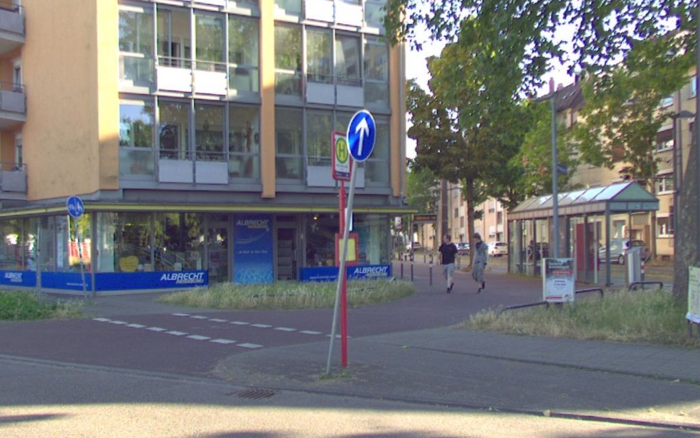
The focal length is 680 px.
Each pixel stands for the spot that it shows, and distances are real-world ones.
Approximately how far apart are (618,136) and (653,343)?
44218mm

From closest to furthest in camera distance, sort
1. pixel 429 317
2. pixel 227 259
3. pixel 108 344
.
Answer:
pixel 108 344 < pixel 429 317 < pixel 227 259

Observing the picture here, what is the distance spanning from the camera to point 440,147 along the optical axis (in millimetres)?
32173

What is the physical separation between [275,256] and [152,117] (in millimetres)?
6164

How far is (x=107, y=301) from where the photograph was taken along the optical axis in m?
19.4

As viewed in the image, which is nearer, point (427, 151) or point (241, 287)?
point (241, 287)

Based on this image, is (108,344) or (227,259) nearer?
(108,344)

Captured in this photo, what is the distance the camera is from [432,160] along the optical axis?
32203mm

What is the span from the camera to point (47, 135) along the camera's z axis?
22.6 metres

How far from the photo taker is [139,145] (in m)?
21.8

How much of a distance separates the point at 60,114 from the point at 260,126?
21.8 ft

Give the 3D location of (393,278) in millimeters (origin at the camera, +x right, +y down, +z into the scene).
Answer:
(1337, 1807, 21465)

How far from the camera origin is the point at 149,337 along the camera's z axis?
480 inches

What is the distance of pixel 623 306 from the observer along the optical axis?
14435 millimetres

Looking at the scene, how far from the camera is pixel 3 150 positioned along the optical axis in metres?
25.2

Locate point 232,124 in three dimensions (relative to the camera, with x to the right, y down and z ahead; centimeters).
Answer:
(-402, -311, 2313)

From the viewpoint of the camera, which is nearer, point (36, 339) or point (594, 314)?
point (36, 339)

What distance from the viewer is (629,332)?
1182 cm

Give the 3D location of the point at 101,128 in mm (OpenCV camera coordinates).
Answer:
(-7220, -2577, 19437)

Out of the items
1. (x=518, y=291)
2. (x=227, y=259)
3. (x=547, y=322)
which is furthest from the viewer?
(x=227, y=259)

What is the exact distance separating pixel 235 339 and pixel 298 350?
1851 mm

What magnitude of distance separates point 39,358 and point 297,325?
5.36m

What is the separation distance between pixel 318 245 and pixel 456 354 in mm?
22707
